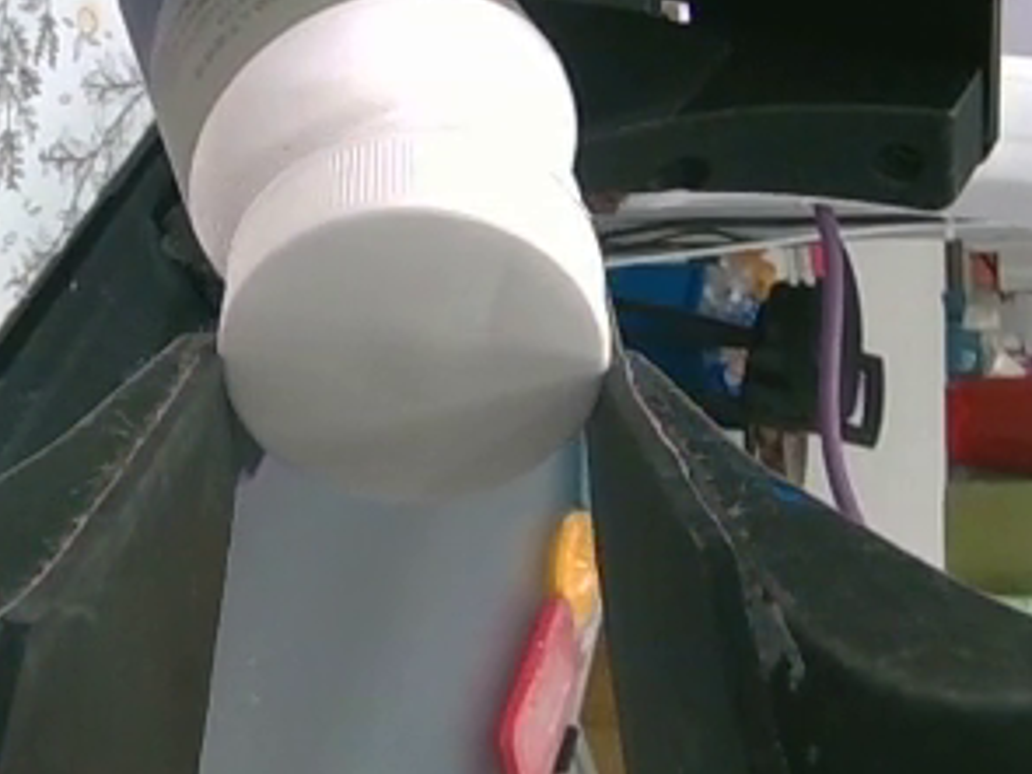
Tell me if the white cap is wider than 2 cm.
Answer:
yes
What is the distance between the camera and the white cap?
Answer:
13.2 cm
